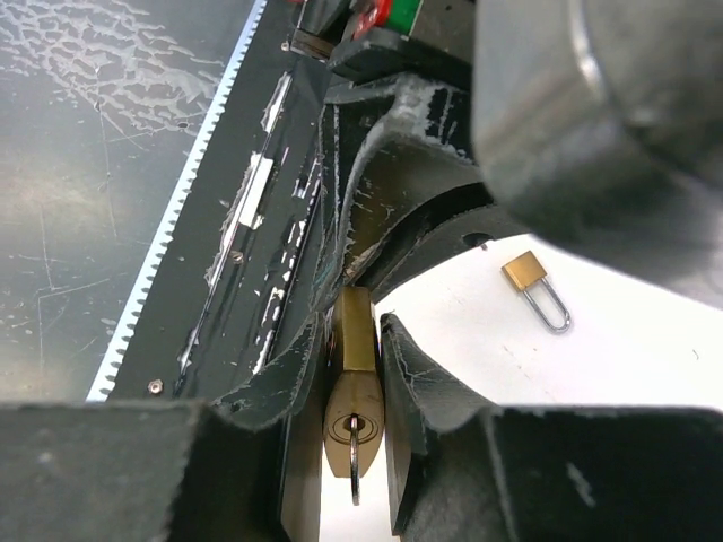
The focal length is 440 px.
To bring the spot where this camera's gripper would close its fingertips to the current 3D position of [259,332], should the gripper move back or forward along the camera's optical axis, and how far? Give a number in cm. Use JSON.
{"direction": "forward", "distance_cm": 21.9}

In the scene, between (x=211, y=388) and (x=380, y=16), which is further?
(x=211, y=388)

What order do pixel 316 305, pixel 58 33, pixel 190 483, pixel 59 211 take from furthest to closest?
pixel 58 33 > pixel 59 211 > pixel 316 305 > pixel 190 483

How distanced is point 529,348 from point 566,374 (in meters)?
0.04

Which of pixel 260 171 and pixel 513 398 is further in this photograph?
pixel 260 171

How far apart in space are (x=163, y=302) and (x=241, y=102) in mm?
209

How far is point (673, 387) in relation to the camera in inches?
14.19

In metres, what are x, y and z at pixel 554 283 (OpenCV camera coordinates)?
(0.170, 0.010, 0.386)

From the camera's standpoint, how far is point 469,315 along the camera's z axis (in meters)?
0.38

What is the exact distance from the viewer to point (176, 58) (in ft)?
1.47

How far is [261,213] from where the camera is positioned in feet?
1.31

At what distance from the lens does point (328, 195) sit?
160mm

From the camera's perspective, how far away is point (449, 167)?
75 mm

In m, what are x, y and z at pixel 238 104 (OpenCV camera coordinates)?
(-0.121, -0.166, 0.433)

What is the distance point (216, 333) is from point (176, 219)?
0.11 meters

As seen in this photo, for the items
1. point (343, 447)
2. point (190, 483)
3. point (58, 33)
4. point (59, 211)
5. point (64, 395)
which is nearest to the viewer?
point (190, 483)

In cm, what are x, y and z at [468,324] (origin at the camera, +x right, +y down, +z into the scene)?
(9.1, 4.4, 37.4)

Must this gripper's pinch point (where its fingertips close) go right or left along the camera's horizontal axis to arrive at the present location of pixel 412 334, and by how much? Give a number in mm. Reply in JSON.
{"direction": "right", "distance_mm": 45}

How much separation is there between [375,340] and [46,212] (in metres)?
0.40

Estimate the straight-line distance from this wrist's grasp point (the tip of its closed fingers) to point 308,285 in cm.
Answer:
24.0

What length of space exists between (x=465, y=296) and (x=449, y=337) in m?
0.04

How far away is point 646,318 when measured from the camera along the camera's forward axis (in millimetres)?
377

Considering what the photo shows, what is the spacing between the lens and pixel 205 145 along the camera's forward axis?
0.42 meters

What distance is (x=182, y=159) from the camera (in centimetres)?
41.3

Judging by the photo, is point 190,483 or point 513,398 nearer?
point 190,483

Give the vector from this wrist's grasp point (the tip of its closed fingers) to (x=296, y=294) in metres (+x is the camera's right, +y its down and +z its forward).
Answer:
(-0.054, 0.002, 0.234)

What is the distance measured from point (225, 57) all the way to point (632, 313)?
460 mm
